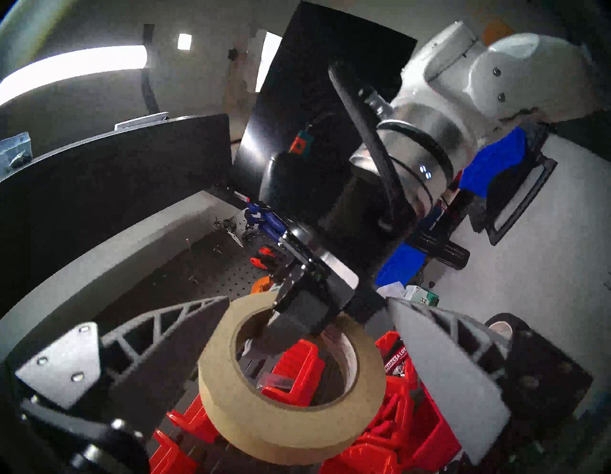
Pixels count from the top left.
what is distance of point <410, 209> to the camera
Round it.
15 cm
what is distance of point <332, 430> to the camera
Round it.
10 cm
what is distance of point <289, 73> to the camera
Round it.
60 cm
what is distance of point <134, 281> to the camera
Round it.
66 cm
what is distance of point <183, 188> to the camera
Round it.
79 cm
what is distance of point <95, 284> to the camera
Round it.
60 cm
